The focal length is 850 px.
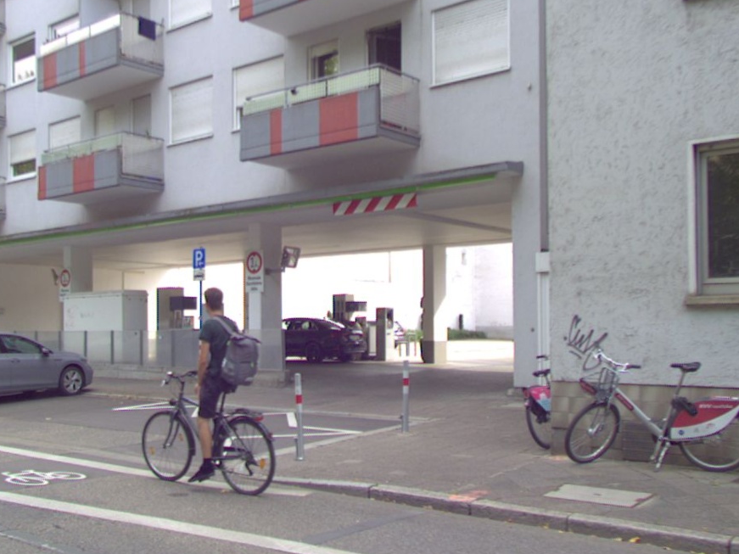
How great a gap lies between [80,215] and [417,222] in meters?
9.37

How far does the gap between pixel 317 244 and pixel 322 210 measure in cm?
748

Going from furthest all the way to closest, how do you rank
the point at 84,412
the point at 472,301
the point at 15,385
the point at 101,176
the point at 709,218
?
the point at 472,301
the point at 101,176
the point at 15,385
the point at 84,412
the point at 709,218

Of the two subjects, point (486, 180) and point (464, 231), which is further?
point (464, 231)

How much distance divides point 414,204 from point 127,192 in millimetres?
8126

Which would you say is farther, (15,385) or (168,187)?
(168,187)

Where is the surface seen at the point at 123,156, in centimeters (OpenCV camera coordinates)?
(-629, -301, 2122)

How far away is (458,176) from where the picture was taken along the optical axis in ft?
50.0

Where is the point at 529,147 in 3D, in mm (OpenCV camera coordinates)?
(2717, -2162, 15120)

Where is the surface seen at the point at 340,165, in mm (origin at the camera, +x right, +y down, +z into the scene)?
(-615, -2206, 17506)

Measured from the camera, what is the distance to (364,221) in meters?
20.2

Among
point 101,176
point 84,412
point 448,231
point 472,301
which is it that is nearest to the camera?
point 84,412

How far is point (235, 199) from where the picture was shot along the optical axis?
1926 centimetres

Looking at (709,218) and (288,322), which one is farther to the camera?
(288,322)

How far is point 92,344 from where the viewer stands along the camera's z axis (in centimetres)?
2332

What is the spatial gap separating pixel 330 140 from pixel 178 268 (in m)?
19.0

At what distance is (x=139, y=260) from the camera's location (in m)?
29.3

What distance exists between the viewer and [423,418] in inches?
517

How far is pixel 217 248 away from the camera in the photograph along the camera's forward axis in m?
25.9

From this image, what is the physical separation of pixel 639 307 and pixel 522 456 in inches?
76.5

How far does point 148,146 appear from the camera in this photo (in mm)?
20864

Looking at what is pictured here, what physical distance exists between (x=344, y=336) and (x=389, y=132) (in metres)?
11.0

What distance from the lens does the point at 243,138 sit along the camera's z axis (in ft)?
62.8
